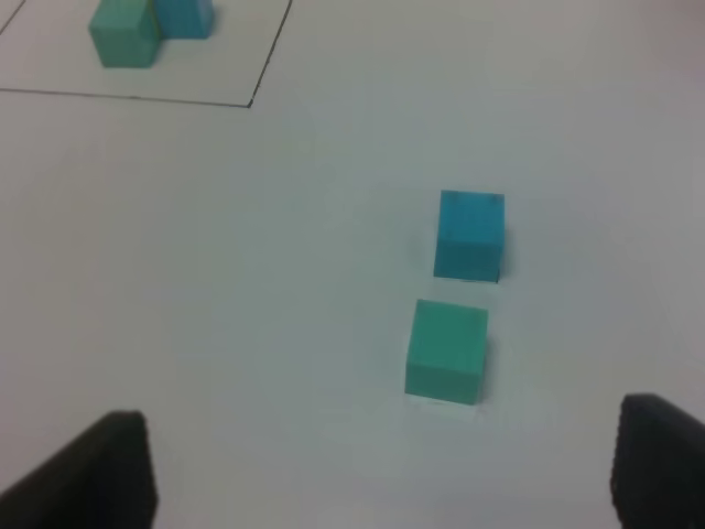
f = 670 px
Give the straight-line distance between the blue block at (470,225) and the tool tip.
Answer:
roughly 0.301m
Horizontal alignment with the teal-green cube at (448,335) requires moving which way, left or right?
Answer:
Right, that's it.
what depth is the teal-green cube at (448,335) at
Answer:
0.364m or so.
